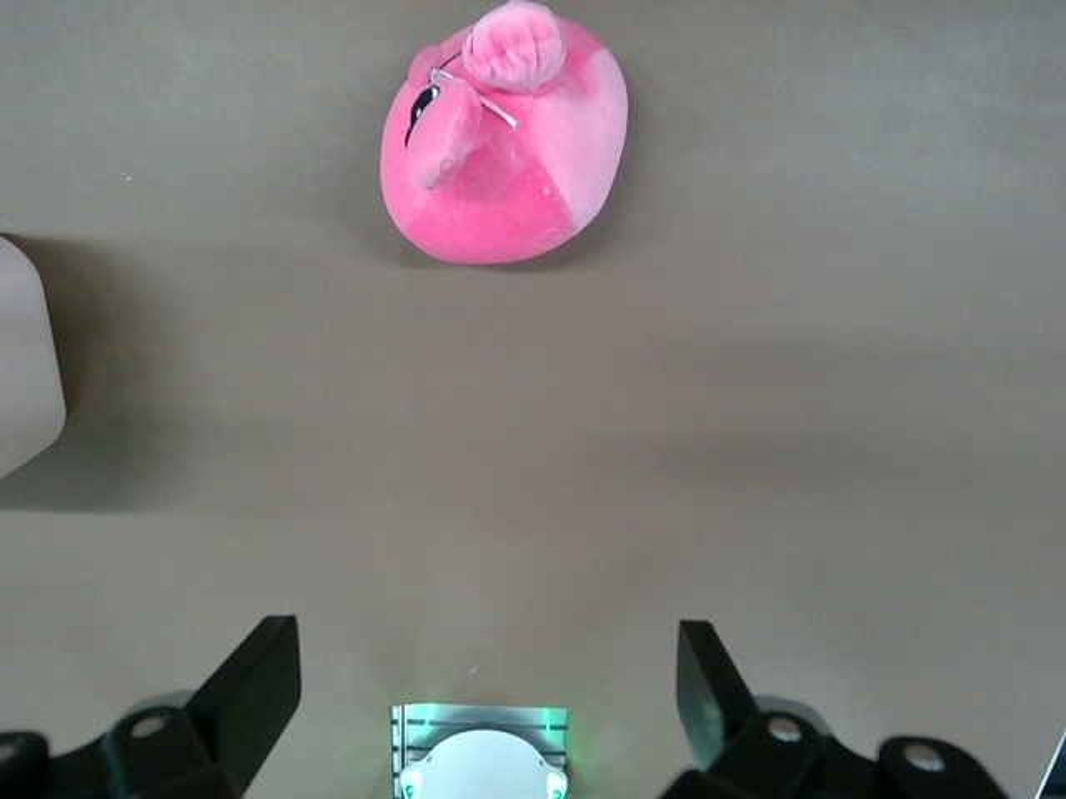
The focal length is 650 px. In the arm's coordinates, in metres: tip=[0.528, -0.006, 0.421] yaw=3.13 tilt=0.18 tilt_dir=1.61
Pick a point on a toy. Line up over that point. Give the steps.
Toy: at (505, 125)
Where the gripper would land: (514, 329)
Error right in the image ≈ -0.001 m
Error up in the image ≈ 0.149 m
Image right, in the arm's axes = (cos(yaw), sin(yaw)) = (cos(3.13), sin(3.13)) = (-1.000, 0.012)
Image up, in the arm's axes = (-sin(yaw), cos(yaw)) = (-0.012, -1.000)
Move = error right × image right + error up × image up = -0.001 × (-1.000, 0.012) + 0.149 × (-0.012, -1.000) = (-0.001, -0.149) m
Goal = tip + move = (0.528, -0.006) + (-0.001, -0.149) = (0.527, -0.155) m
Distance to move = √((-0.001)² + (-0.149)²) = 0.149 m
Already lined up (within 0.02 m)? 0.149 ≥ 0.02, so no
